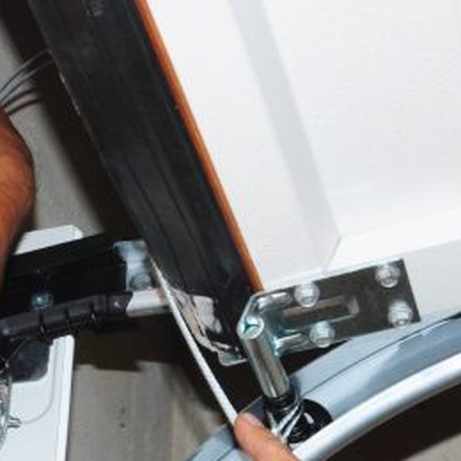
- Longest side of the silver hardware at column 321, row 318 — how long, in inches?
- 4.7 inches
